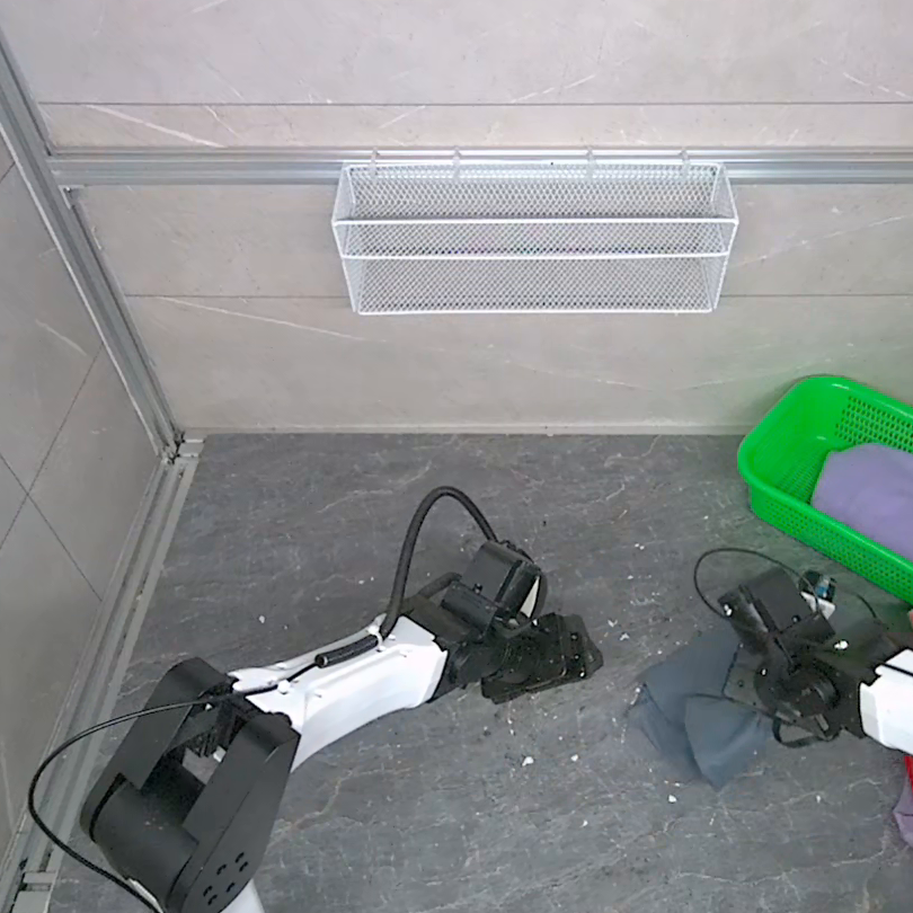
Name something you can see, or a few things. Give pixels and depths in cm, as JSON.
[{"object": "purple t shirt in basket", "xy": [910, 511], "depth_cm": 110.7}, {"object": "white wire mesh shelf", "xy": [399, 251], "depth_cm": 95.2}]
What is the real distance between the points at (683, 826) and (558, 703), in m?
0.189
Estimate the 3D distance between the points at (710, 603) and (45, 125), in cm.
94.9
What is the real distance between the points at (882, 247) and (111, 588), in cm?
110.4
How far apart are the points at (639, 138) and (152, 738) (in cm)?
78.3
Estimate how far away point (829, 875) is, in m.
0.837
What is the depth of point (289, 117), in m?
0.901
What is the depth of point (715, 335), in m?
1.135
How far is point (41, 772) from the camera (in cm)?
44.6
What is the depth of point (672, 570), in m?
1.071
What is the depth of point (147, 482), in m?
1.239
